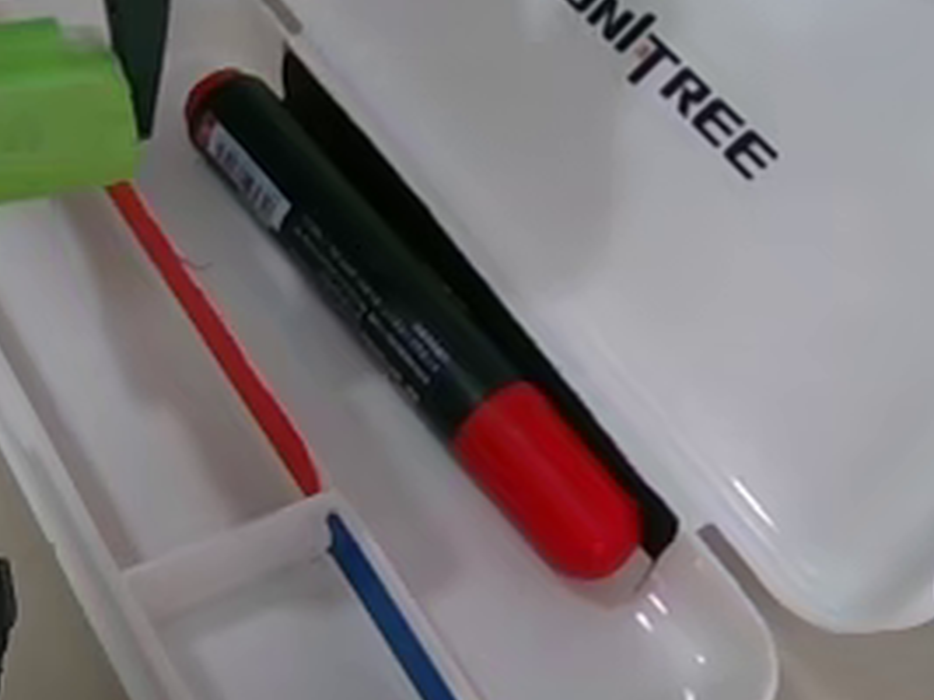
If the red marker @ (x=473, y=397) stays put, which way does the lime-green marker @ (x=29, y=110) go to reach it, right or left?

right

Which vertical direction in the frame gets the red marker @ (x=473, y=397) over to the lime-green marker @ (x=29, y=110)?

up

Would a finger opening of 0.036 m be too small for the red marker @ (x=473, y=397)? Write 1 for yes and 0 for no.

0

